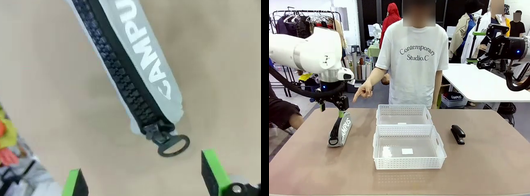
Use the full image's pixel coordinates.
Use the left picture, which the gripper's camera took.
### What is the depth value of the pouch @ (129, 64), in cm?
18.3 centimeters.

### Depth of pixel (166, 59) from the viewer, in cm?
I'd estimate 27.3 centimeters.

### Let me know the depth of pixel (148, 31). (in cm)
Roughly 24.7 centimeters from the viewpoint.

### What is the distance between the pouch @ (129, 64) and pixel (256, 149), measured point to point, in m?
Looks like 0.270 meters.

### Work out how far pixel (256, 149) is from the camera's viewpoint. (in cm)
It's roughly 30.9 centimeters from the lens.

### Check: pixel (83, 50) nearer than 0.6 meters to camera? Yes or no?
yes

